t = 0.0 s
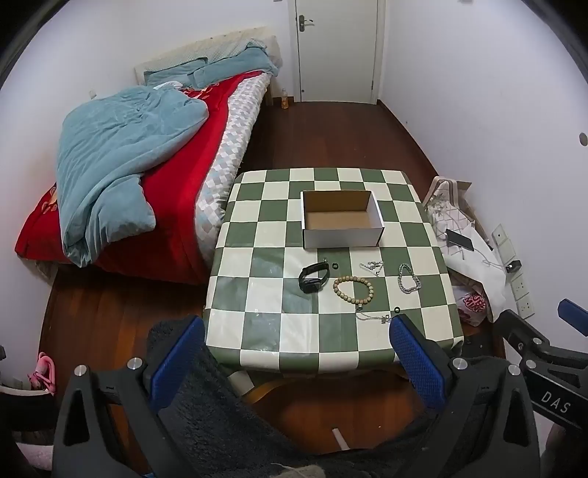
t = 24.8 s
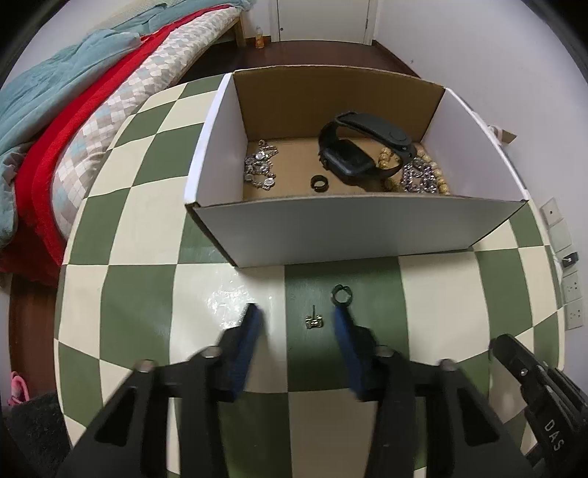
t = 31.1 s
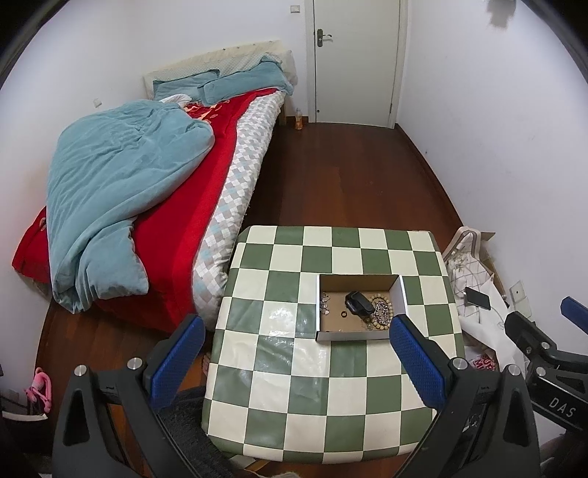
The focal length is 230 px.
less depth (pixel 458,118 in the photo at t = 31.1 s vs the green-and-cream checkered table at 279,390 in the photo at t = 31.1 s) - the green-and-cream checkered table at 279,390 in the photo at t = 31.1 s
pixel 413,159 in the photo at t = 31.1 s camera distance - 167 centimetres
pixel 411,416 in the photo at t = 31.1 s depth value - 31 centimetres
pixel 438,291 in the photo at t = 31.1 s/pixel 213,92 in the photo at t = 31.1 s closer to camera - pixel 438,291 in the photo at t = 31.1 s
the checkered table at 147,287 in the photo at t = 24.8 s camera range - 13 centimetres
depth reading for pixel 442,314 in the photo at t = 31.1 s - 44 centimetres
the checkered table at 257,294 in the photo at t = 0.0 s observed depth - 47 centimetres
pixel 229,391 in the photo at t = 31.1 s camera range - 37 centimetres
